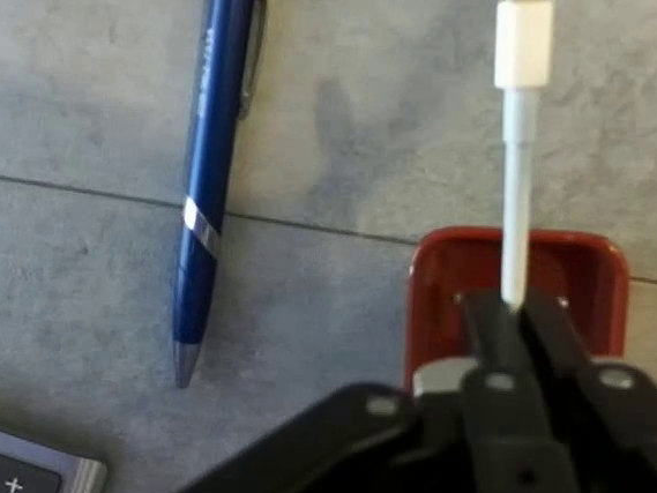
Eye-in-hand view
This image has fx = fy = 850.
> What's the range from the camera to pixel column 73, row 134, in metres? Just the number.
0.245
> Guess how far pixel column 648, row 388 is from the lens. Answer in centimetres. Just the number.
12.4
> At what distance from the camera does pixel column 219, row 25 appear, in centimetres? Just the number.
22.5
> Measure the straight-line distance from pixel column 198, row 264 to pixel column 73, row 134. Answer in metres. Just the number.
0.053
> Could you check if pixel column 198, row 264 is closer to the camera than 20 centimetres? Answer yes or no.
no
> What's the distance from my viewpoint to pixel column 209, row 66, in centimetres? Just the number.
22.8
